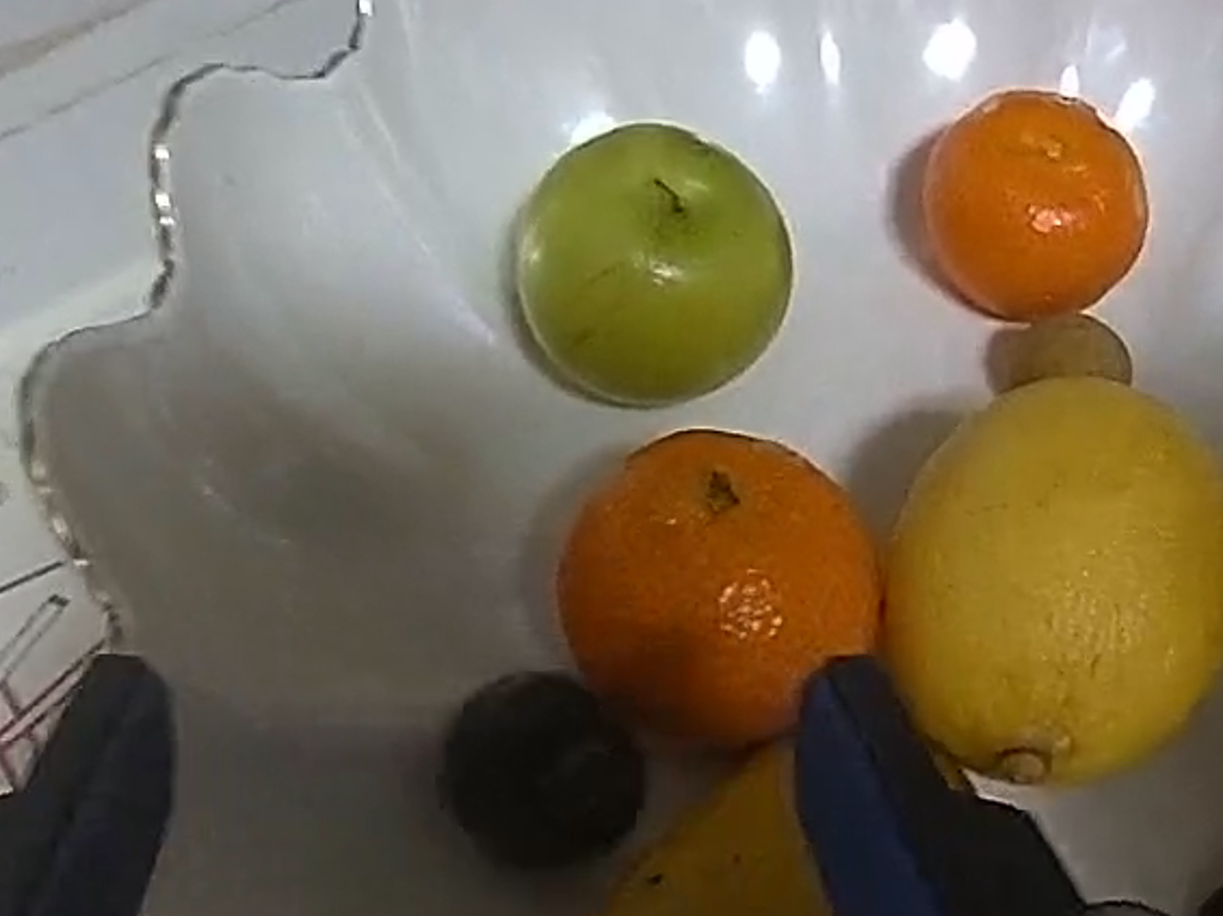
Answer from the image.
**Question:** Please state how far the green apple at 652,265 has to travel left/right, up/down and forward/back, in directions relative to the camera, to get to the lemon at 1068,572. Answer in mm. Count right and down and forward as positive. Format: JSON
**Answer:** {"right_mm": 49, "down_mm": 43, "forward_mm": -55}

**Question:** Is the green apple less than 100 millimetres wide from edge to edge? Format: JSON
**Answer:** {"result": true}

